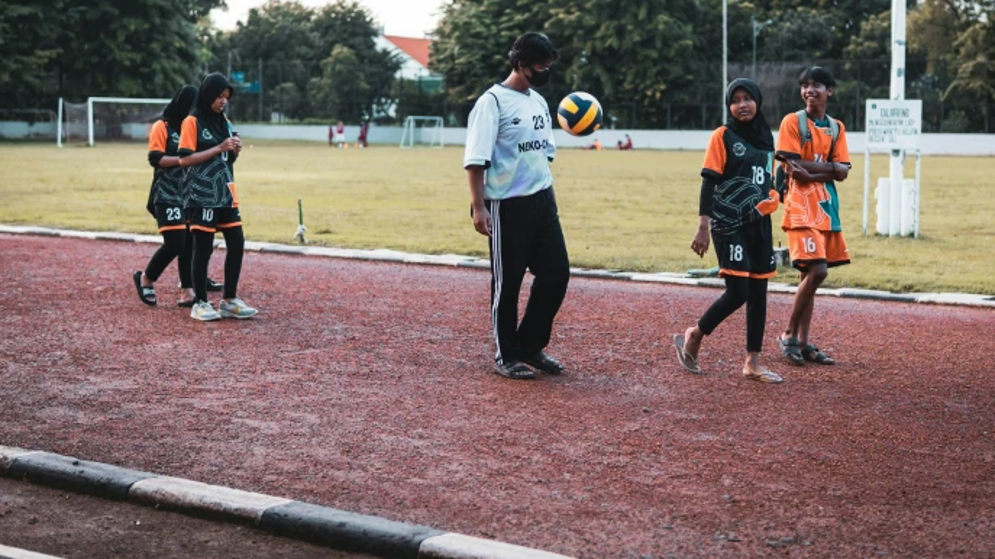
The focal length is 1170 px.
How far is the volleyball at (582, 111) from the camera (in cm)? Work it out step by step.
Opposite edges: (556, 113), (602, 113)
Actual size ~ 29.8 cm
Size in the image = 602 - 556 = 46 px
Depth = focal length * actual size / size in the image = 1170 * 29.8 / 46 = 758.0 cm
